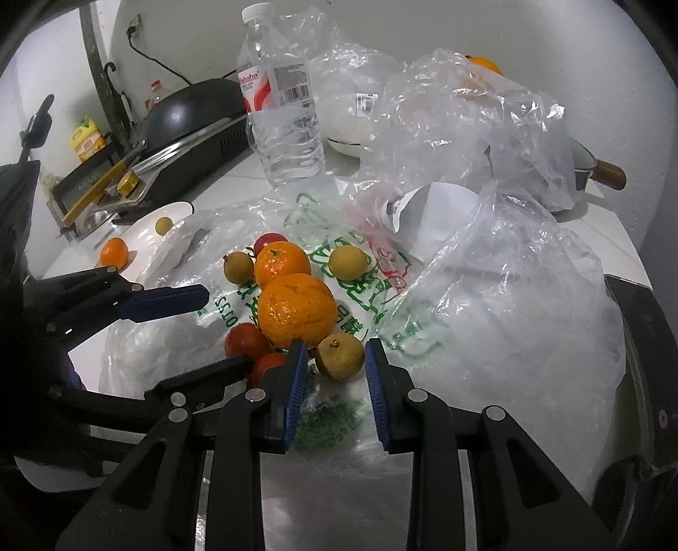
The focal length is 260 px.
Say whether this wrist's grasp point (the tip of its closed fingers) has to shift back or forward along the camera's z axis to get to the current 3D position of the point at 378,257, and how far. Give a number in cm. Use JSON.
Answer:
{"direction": "forward", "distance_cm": 4.4}

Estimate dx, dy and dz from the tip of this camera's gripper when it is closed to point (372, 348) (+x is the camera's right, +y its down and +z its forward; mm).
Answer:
(15, -6, -20)

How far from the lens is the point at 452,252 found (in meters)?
0.138

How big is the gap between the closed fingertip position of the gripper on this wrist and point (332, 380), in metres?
0.022

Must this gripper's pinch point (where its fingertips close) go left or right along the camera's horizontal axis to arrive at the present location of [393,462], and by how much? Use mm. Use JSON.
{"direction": "right", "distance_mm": 26}

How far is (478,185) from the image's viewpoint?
0.483ft

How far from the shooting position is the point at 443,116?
0.132 m

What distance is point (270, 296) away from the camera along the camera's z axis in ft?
0.442

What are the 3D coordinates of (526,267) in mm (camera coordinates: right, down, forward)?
(112, -6, 124)

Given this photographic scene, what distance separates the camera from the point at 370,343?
0.114 meters

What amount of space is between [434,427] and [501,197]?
0.422ft

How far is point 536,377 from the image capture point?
0.342 ft

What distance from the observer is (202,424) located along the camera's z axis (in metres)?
0.065

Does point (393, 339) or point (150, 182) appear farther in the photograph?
point (150, 182)

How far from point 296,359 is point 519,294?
0.131 meters

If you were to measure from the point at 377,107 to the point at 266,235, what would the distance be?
0.135 metres

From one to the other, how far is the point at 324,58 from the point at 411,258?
0.939 feet

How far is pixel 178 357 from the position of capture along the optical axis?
162 mm

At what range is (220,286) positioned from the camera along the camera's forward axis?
0.206m

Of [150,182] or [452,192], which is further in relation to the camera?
[150,182]

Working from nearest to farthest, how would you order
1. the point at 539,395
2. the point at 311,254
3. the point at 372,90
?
1. the point at 539,395
2. the point at 311,254
3. the point at 372,90

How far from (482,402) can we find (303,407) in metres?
0.095

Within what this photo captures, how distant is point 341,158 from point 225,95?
30.8 cm

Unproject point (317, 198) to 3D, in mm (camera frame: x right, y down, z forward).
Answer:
(-15, -65, 209)

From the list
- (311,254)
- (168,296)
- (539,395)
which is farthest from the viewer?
(311,254)

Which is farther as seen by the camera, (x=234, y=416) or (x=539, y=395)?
(x=539, y=395)

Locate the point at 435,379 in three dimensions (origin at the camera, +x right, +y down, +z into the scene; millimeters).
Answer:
(52, 53, 122)
